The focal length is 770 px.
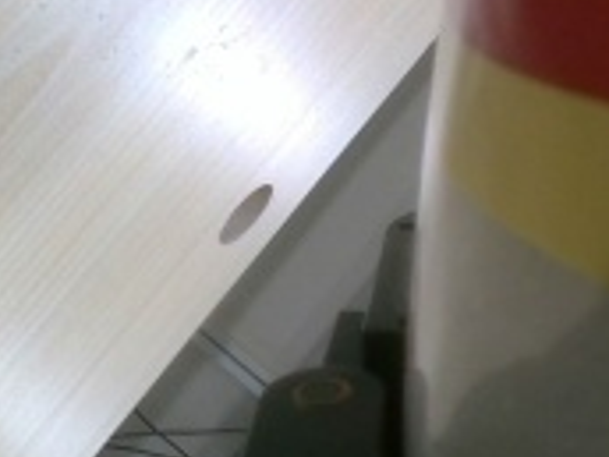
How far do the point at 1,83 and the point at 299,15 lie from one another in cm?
18.3

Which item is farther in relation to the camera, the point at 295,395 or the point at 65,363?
the point at 65,363

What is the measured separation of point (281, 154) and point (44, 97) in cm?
25.9

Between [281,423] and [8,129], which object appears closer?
[281,423]

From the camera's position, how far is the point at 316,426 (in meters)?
0.076

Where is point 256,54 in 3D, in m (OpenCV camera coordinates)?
(-0.023, -0.092, 0.420)

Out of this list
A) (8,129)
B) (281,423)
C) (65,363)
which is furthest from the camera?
(65,363)

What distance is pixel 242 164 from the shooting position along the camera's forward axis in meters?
0.513

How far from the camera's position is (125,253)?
1.538 feet

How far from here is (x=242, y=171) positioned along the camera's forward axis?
522 mm

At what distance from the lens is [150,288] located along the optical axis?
541 millimetres

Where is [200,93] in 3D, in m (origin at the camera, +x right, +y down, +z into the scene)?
(-0.050, -0.067, 0.402)

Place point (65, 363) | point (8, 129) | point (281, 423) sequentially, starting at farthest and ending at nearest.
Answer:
point (65, 363), point (8, 129), point (281, 423)

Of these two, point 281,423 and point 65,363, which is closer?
point 281,423

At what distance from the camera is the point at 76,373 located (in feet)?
1.784

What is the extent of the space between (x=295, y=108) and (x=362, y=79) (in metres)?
0.089

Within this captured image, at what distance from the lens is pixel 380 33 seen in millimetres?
543

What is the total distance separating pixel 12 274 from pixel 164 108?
10.3 centimetres

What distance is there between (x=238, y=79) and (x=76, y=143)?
0.108 meters

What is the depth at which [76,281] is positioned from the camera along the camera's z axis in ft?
1.466

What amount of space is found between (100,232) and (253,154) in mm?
124

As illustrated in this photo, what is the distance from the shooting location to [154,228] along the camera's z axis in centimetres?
47.7

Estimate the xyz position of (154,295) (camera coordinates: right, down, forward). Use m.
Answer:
(-0.098, 0.045, 0.554)
